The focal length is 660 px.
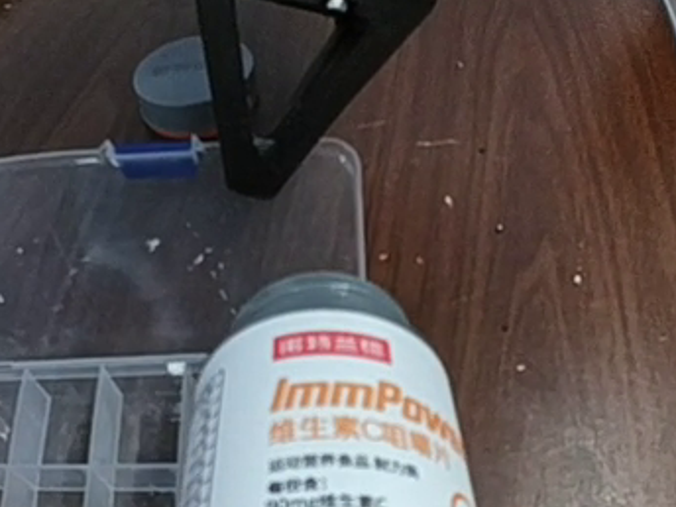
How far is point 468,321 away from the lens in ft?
0.69

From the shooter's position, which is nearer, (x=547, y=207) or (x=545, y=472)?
(x=545, y=472)

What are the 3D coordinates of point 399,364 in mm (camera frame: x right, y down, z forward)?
(10, 18, 109)

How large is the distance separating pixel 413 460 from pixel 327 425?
0.01 metres

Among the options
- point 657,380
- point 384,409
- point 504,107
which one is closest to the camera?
point 384,409

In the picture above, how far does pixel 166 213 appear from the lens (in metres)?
0.20

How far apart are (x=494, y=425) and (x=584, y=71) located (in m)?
0.19

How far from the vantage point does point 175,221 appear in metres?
0.20

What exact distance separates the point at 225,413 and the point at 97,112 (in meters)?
0.22

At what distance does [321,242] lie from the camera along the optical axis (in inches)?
8.12

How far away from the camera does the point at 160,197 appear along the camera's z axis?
0.663 ft

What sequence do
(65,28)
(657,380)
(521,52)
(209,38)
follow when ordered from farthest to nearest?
(65,28), (521,52), (657,380), (209,38)

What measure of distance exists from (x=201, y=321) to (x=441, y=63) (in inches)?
6.68

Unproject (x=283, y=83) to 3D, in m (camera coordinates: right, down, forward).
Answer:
(-0.023, -0.075, 0.285)

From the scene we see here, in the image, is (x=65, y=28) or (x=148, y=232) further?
(x=65, y=28)

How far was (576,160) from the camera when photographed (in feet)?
0.84

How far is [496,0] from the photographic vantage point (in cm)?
33.4

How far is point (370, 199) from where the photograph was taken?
0.791ft

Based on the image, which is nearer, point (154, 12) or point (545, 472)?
point (545, 472)

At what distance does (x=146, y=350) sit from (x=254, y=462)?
0.381ft

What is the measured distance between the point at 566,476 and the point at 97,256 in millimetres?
161

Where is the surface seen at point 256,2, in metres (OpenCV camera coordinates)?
(-0.042, -0.133, 0.331)

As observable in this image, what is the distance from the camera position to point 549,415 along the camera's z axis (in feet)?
0.62
